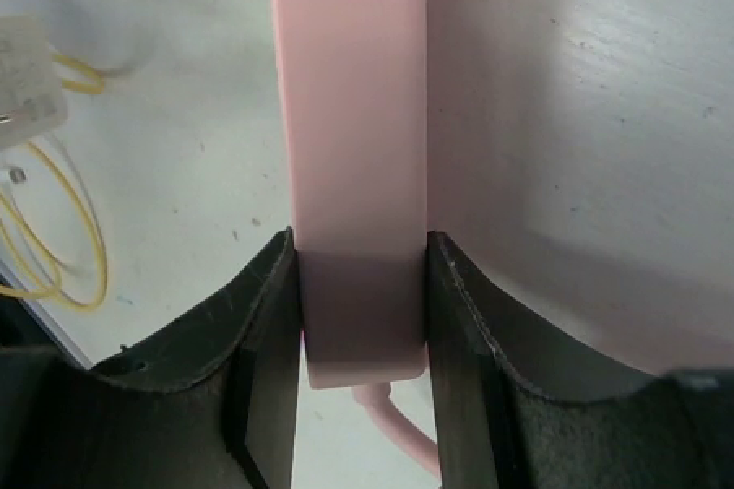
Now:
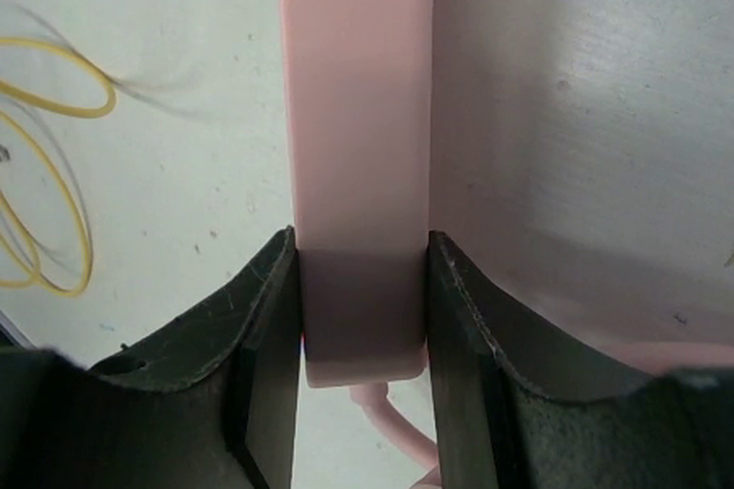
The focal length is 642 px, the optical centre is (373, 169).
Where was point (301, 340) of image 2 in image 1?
on the gripper
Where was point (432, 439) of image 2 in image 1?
on the gripper
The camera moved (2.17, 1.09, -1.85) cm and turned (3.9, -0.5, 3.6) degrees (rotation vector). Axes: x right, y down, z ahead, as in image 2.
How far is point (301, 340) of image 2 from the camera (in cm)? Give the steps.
Same point in image 1: it moves with the camera, so can't triangulate
Depth by eye ≈ 8.4 cm
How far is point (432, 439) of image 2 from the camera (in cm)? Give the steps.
Same point in image 1: it moves with the camera, so can't triangulate
Depth by eye ≈ 5.0 cm
